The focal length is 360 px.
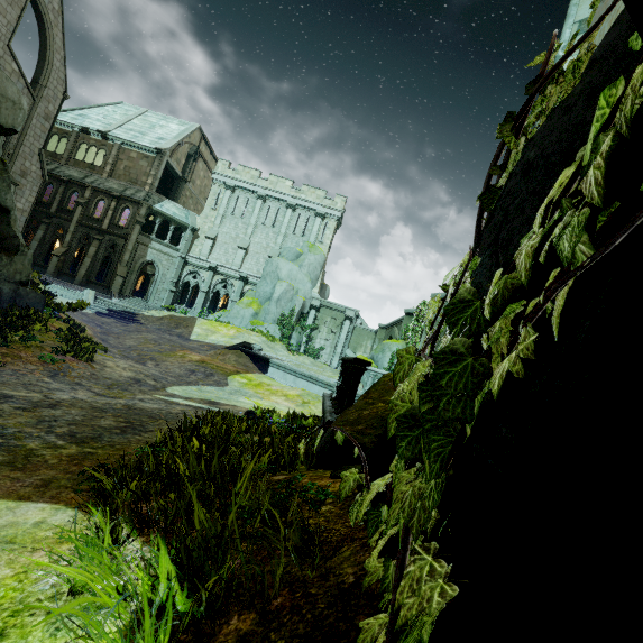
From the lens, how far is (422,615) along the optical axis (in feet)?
3.67

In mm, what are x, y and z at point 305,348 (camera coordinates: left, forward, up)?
(1564, 34495, -2598)

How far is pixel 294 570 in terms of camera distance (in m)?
1.78

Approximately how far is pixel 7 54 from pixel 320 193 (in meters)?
24.7

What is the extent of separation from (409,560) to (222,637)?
88 centimetres

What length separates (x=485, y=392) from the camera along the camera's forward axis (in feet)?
4.05

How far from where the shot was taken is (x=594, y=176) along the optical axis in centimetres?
119

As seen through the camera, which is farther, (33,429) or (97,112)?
(97,112)

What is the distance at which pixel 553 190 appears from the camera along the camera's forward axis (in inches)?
52.0

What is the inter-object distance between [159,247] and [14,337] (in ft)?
90.9

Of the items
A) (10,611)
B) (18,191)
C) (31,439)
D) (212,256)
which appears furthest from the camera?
(212,256)

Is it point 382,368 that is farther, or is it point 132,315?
point 132,315

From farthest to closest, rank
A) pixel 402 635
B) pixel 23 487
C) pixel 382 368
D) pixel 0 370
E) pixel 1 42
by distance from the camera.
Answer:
pixel 1 42, pixel 382 368, pixel 0 370, pixel 23 487, pixel 402 635

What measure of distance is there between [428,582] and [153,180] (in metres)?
39.5

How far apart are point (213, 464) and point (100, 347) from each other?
11.5 m

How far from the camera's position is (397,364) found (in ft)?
6.64

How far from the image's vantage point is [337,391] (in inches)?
288

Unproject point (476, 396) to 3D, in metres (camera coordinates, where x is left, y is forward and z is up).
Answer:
(-0.56, 1.32, -0.28)

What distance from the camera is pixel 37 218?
32443 millimetres

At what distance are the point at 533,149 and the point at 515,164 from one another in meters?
0.25

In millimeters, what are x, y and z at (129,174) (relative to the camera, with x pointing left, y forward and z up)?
(18456, 34324, 14090)

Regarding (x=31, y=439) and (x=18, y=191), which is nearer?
(x=31, y=439)

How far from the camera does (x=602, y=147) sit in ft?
3.96
